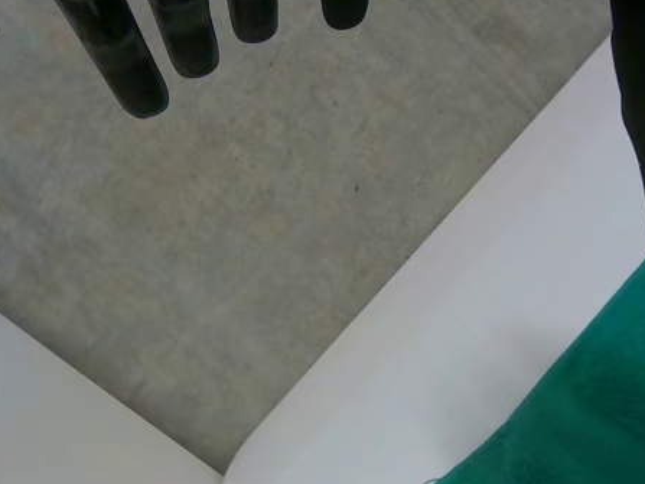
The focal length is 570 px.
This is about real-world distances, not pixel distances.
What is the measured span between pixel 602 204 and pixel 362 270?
0.31 meters

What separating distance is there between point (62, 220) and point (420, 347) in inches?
16.21

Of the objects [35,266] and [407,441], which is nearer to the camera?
[407,441]

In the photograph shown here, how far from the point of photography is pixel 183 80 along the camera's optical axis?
2.021ft

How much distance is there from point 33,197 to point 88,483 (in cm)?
30.2

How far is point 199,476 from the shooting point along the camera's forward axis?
633 millimetres

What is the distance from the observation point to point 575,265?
1.229 feet

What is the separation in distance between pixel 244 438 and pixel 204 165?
0.33 meters

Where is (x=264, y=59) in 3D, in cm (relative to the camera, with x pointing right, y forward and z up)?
(-6.2, 61.9, 19.7)

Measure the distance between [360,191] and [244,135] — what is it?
143mm

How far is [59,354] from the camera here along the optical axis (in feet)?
2.14

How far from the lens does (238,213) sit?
64.4 centimetres

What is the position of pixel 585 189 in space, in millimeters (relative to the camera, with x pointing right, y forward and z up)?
(208, 433, 41)

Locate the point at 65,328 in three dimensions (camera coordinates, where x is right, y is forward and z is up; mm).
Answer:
(-285, 651, -97)

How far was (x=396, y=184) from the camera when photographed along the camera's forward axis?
2.132 feet

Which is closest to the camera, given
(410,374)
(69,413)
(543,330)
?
(543,330)

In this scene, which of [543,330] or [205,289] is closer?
[543,330]

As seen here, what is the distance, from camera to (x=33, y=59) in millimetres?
604

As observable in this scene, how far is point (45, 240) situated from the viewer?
0.63 m

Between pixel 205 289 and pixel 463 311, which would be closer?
pixel 463 311

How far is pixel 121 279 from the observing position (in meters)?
0.65

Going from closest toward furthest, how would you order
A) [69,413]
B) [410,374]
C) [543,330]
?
[543,330], [410,374], [69,413]

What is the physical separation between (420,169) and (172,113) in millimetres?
281
